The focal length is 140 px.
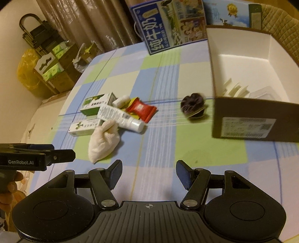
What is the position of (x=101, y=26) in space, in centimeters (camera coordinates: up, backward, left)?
(124.5, -127.7, 56.6)

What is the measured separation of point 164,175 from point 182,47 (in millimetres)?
496

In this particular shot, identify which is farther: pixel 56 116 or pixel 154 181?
pixel 56 116

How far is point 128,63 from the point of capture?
0.54 meters

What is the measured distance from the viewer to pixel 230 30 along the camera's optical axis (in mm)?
309

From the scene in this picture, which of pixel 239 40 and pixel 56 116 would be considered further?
pixel 56 116

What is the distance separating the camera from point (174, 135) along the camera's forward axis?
0.993ft

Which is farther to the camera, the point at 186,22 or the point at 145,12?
the point at 186,22

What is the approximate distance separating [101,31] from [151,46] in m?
1.37

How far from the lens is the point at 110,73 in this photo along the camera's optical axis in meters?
0.55

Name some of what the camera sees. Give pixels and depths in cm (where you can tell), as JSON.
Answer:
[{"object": "red packet", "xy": [142, 109], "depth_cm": 34.7}, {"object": "yellow bag", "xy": [26, 71]}, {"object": "white tube", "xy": [121, 118], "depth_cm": 33.9}, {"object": "long white box", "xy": [85, 126], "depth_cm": 37.4}, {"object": "brown open box", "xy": [252, 119], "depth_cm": 18.4}, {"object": "green-white box", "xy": [97, 103], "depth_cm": 40.4}]

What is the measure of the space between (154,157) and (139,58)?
436mm

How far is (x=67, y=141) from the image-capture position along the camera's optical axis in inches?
16.01

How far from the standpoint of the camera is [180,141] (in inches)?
11.40

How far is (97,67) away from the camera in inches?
25.12

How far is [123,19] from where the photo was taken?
45.60 inches

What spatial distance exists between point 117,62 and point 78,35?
4.747 ft

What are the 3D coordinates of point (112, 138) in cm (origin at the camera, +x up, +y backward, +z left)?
(-2.0, -30.9, 8.2)
